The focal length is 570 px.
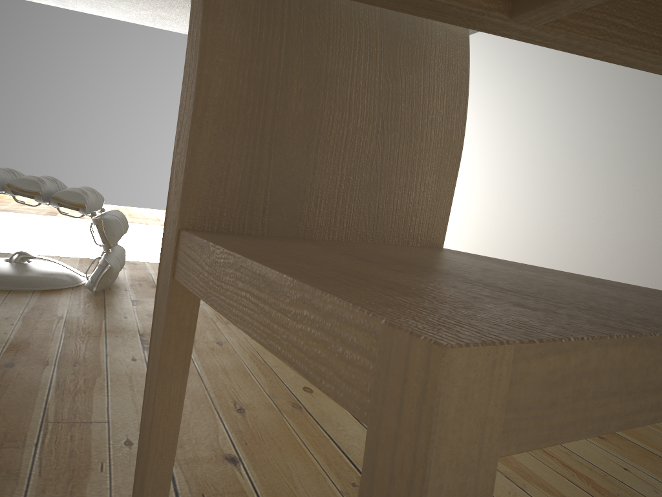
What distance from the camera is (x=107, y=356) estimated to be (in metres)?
1.50

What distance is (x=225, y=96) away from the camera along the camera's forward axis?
0.55 meters

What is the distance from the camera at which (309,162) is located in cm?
62

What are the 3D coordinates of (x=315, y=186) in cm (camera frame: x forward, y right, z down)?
(62, -2, -5)

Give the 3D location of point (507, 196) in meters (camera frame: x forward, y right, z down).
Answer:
(5.57, 1.72, -0.34)

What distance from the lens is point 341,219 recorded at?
2.14 feet

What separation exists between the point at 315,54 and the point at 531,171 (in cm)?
507

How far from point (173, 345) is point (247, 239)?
14 centimetres

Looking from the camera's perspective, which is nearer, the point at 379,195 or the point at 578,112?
the point at 379,195

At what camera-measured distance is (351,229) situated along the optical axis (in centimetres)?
66

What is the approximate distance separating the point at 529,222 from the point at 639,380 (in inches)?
206

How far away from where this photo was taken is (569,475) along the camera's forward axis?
112cm

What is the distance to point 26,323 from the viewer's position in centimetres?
172

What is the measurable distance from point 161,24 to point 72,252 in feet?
17.2

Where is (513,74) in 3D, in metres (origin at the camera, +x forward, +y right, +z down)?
(5.66, 1.80, -1.54)

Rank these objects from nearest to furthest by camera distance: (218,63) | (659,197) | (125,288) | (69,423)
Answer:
(218,63), (69,423), (125,288), (659,197)

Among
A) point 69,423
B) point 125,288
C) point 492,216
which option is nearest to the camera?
point 69,423

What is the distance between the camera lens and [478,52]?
20.4ft

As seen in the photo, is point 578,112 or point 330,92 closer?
point 330,92

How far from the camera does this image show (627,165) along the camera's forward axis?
14.2ft

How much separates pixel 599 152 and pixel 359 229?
4.49 metres

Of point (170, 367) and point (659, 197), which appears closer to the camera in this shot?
point (170, 367)

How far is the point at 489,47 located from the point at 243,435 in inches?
227
